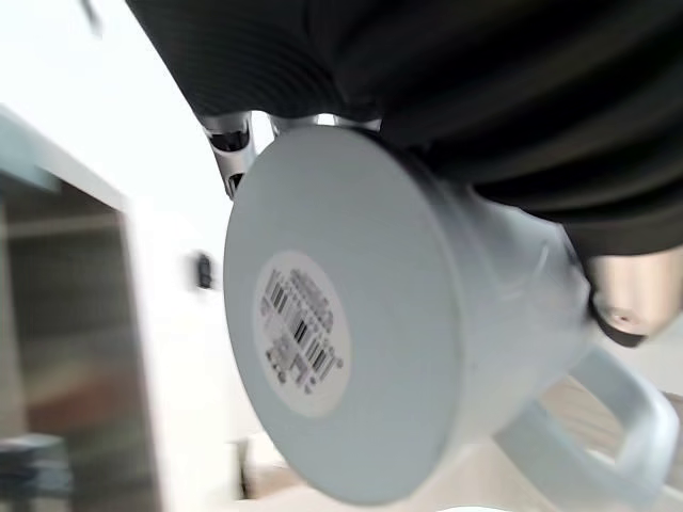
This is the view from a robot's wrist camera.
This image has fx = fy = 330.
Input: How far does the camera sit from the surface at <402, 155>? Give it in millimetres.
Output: Depth: 63 millimetres.
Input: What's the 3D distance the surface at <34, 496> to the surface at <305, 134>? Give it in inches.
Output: Somewhere around 8.1 inches.
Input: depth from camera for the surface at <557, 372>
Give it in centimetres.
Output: The depth is 9.3 centimetres.
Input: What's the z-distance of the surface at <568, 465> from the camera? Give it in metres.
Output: Roughly 0.095 metres from the viewpoint.
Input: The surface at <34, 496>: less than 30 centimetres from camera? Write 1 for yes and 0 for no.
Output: 1
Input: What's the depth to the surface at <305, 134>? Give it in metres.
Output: It's about 0.074 metres away.
